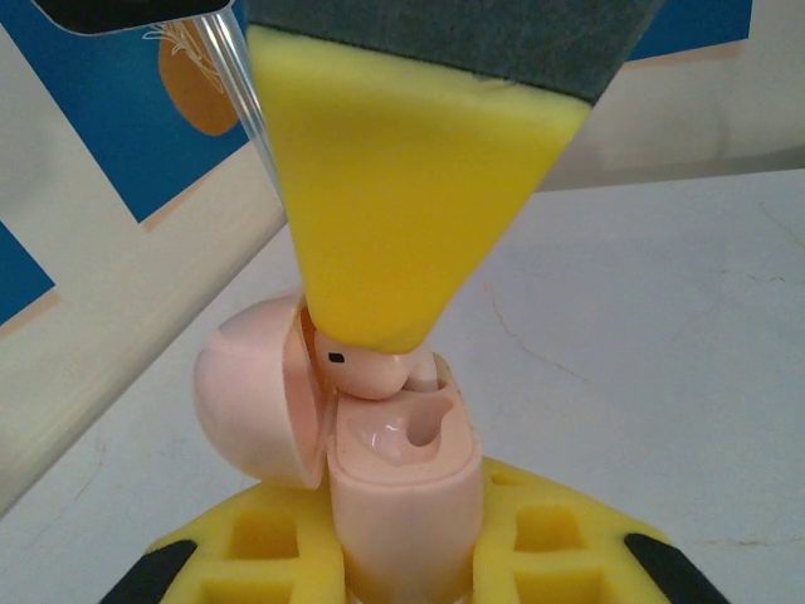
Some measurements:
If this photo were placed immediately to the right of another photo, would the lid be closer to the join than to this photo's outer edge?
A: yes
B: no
A
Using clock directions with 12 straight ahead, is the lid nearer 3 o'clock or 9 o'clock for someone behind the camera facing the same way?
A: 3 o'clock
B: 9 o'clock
B
